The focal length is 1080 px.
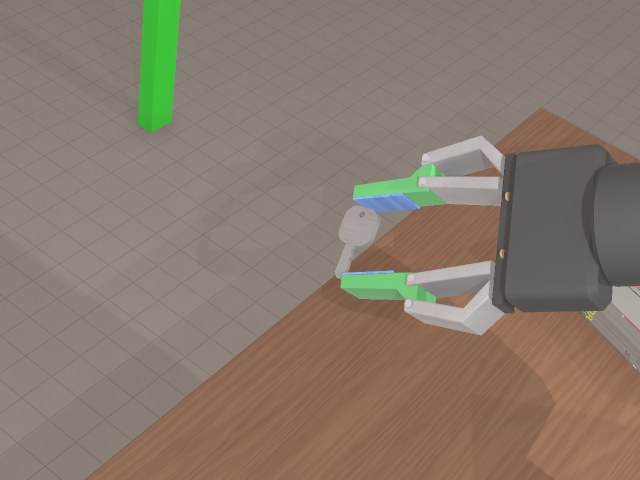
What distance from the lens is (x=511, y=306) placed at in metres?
0.60

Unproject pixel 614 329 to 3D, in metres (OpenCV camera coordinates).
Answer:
(0.255, 0.077, 0.930)

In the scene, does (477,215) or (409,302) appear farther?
(477,215)

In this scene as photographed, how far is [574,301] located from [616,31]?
2.19 metres

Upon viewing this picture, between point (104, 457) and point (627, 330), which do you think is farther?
point (104, 457)

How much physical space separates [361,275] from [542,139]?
22.50 inches

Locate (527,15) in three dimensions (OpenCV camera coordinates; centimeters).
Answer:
(50.1, -54.2, 259.6)

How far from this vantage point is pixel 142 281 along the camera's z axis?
1751mm

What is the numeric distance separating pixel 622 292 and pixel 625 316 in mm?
28

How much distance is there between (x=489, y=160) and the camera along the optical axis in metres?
0.62

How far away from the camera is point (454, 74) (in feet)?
7.72

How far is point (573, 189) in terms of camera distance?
57.8 cm

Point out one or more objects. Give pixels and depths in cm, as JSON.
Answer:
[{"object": "key", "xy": [356, 234], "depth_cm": 66.3}]

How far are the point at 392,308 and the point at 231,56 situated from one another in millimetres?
1434

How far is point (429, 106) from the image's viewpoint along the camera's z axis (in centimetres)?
224.7

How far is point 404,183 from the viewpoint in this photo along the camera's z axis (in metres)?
0.65

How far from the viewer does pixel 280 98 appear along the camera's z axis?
218.6 centimetres

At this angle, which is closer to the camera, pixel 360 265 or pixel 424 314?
pixel 424 314
